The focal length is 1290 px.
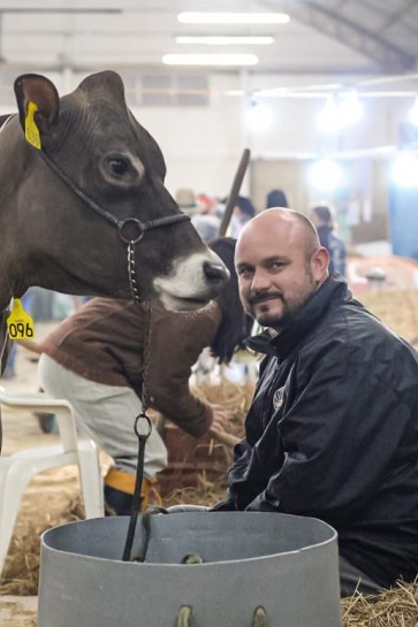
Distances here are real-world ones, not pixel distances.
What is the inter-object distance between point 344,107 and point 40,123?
53.3 feet

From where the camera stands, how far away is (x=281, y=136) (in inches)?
995

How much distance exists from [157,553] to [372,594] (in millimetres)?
568

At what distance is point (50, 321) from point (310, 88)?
18.6 ft

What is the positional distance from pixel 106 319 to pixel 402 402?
76.7 inches

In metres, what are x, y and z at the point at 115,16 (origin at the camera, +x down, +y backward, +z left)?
(-5.73, -25.17, 1.80)

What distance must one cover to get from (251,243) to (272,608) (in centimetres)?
120

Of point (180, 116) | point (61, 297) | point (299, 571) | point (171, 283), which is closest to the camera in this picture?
point (299, 571)

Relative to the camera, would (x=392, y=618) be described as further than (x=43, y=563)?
Yes

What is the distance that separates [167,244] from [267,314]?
1.44ft

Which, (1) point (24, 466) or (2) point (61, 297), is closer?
(1) point (24, 466)

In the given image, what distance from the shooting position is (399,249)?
17.8 meters

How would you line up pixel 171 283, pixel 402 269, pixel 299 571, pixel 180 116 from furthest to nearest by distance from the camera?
pixel 180 116, pixel 402 269, pixel 171 283, pixel 299 571

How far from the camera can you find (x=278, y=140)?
25273mm

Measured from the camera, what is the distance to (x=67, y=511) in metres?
5.40

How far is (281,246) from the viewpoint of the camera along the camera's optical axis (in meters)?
3.22

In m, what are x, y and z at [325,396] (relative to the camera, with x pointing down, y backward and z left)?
(0.19, -2.94, -0.26)

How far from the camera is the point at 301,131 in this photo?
83.0 feet

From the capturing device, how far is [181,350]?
4642 millimetres

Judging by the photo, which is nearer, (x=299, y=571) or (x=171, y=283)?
(x=299, y=571)

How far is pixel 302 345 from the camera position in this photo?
10.4 feet

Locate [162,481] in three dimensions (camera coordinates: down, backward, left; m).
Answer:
(0.68, -5.20, 0.19)

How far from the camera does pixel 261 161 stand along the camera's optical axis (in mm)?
24964
